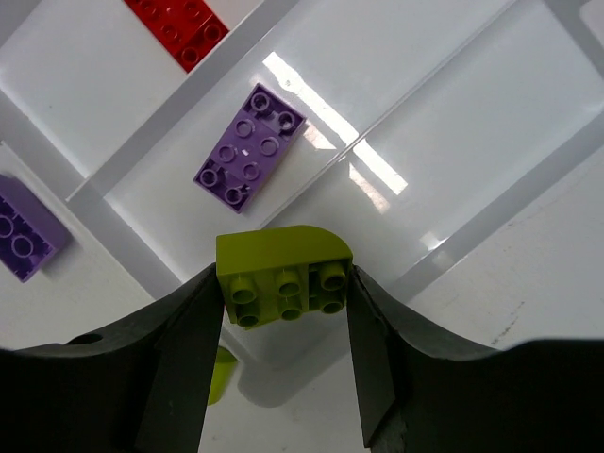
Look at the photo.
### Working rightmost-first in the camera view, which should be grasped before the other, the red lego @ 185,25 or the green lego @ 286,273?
The green lego.

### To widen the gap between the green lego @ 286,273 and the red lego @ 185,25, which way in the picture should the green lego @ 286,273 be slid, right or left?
Right.

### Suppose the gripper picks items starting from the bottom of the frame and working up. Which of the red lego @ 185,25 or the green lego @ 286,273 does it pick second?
The red lego.

